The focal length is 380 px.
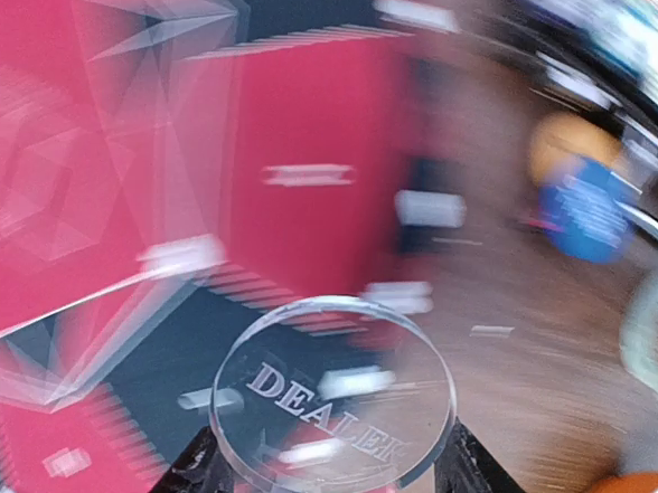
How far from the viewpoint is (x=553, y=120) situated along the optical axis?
0.163 m

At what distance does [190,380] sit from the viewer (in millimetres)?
161

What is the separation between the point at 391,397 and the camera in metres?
0.088

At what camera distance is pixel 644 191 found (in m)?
0.170

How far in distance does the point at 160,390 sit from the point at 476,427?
6.42 inches

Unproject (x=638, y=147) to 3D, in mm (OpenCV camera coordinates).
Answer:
(160, -51, 146)

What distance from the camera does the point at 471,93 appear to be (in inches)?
6.21

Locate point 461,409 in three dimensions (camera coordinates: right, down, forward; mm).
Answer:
(69, 85, 177)

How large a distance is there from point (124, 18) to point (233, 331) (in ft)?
0.514

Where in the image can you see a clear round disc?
[332, 398]

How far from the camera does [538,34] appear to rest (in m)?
0.135

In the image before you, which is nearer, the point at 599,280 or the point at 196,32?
the point at 196,32

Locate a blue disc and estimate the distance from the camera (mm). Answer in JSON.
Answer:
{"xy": [581, 208], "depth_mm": 151}

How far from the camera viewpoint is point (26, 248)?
14.8cm

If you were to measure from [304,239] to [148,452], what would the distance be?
0.459ft

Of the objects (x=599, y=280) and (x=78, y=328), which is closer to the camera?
(x=78, y=328)

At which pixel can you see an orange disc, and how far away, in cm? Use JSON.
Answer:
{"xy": [570, 141], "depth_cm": 15.2}

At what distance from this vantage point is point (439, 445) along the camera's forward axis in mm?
85

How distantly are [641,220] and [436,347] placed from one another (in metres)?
0.140

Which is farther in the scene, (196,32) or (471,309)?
(471,309)
